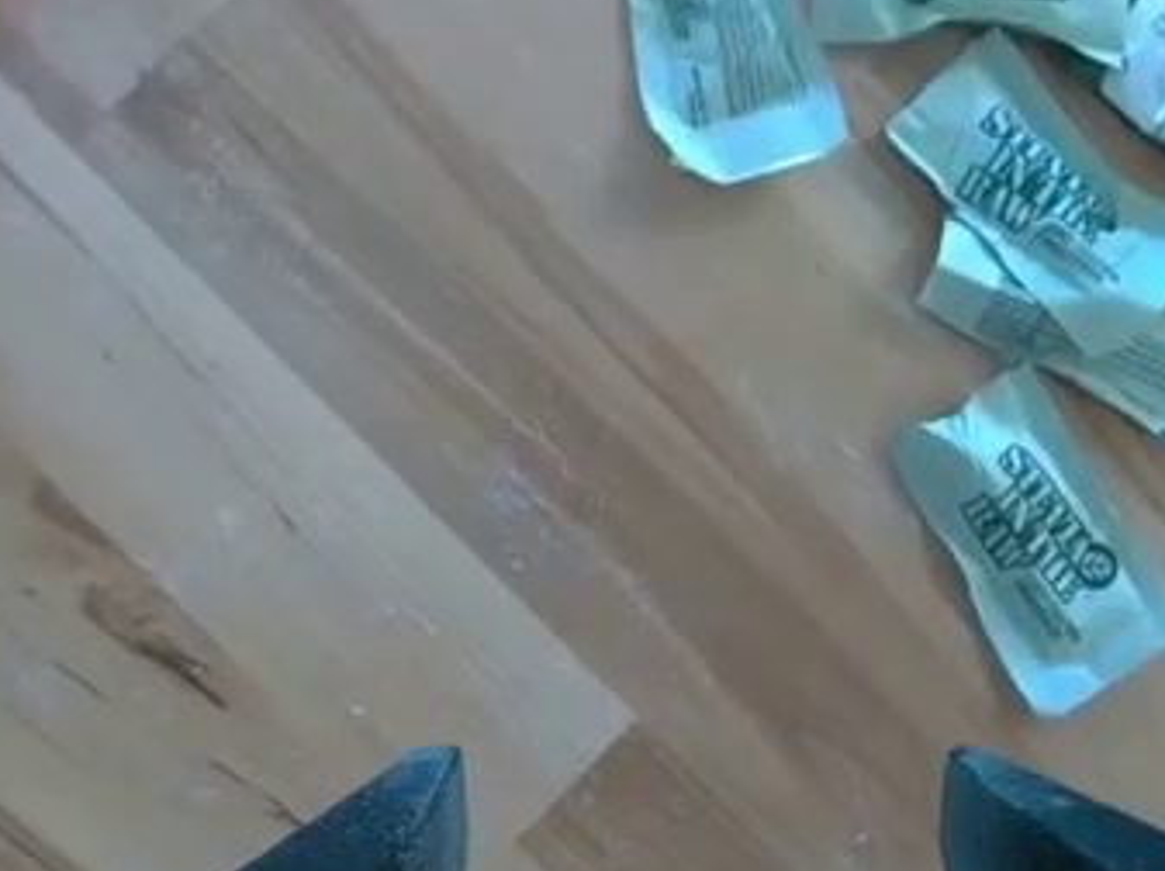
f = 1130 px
Not the length, the width: how wide is the pale green sachet at (1083,613) (meters)? Tell me briefly.

Somewhere near 0.030 m.

In the real world, how long is the pale green sachet at (1083,613) (meters)? Tell me briefly.

0.060 m end to end.

